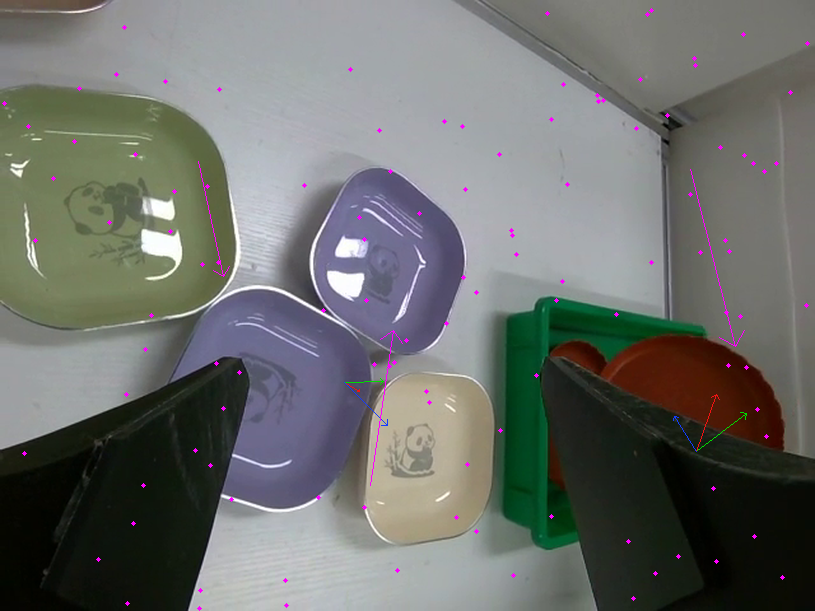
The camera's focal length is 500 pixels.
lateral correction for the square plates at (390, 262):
left
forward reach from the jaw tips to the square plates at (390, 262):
244mm
